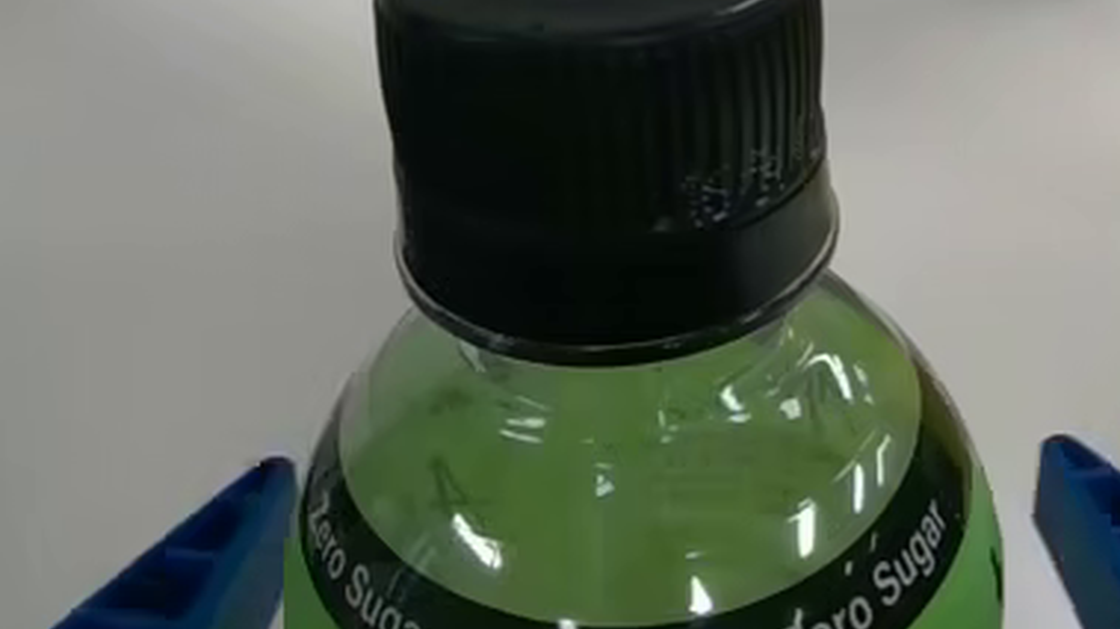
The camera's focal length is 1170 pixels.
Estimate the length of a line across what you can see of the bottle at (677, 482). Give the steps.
Physical size: about 5.6 cm
Edge pixels: (305, 482), (985, 482)
Apparent size = 985 - 305 = 680 px
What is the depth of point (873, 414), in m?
0.089
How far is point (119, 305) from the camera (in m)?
0.384
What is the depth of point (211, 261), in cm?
40.6
